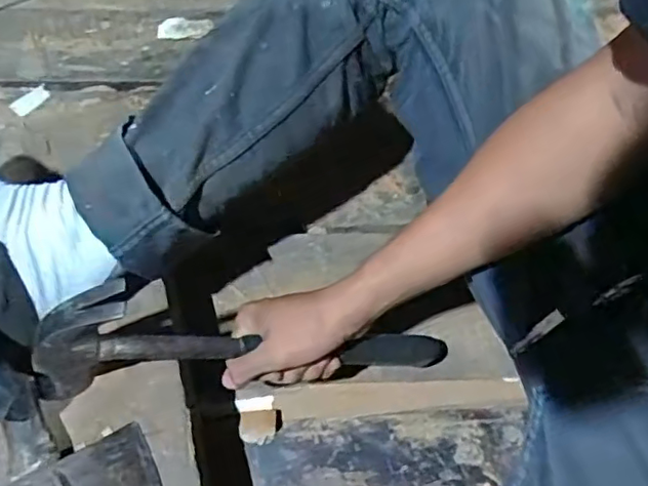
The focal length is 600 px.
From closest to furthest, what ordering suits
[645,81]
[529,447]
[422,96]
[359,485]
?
1. [645,81]
2. [529,447]
3. [422,96]
4. [359,485]

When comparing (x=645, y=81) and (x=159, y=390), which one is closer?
(x=645, y=81)

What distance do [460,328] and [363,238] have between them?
0.136m

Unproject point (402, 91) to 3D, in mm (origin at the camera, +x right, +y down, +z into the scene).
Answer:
(63, -122, 479)

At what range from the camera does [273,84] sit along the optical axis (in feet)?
1.498

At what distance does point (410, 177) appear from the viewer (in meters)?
0.673

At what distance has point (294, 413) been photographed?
0.544m

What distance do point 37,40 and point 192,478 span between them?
58.1cm

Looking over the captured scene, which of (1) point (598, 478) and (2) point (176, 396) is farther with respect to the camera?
(2) point (176, 396)

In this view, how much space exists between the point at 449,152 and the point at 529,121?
84mm

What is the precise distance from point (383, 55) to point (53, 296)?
320 millimetres

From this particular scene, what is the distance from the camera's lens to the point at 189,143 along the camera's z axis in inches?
17.47

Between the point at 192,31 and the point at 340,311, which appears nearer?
the point at 340,311

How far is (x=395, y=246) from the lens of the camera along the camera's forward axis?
0.430 meters

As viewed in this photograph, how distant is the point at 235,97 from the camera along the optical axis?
450 mm

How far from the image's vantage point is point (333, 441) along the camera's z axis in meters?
0.534

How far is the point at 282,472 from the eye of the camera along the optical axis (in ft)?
1.708

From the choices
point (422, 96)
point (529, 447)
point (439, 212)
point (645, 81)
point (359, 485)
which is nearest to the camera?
point (645, 81)

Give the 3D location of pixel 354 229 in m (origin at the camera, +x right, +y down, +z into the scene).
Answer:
(0.032, -0.015, 0.638)

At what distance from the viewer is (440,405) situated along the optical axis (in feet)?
1.826

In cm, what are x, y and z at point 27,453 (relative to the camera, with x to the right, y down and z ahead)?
(-20.7, 14.7, 41.5)

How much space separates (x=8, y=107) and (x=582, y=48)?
24.03 inches

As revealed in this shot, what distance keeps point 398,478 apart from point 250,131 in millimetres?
322
